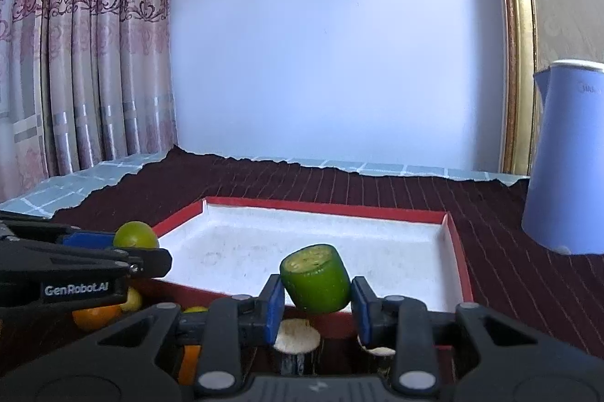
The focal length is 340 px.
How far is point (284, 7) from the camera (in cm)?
97.3
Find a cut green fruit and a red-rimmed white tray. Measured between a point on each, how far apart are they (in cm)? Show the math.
Cut green fruit: at (314, 277), depth ≈ 13.6 cm
Red-rimmed white tray: at (225, 246), depth ≈ 38.7 cm
Offset in the image plane ≈ 10.9 cm
Depth offset = 38.7 − 13.6 = 25.1 cm
Straight-line distance = √(offset in the image plane² + depth offset²) = √(10.9² + 25.1²) = 27.4 cm
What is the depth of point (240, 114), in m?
1.169
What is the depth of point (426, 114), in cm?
89.8
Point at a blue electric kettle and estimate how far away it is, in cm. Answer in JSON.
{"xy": [580, 200], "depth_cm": 31.2}
